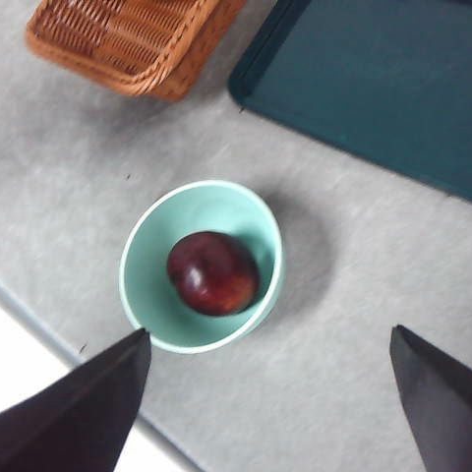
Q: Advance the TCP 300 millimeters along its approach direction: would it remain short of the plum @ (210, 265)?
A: No.
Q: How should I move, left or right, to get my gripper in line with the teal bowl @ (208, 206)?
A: left
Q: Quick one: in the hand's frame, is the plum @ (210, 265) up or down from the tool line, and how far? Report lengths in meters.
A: down 0.050
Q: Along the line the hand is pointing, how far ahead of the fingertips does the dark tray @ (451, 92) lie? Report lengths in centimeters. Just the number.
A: 24.4
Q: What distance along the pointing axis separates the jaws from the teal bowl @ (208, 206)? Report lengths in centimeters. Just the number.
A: 19.8
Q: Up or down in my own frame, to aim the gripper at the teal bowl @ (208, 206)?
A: down
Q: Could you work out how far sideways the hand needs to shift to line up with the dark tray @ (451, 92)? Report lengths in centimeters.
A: right 13.5
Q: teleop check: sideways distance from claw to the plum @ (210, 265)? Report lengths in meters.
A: left 0.039
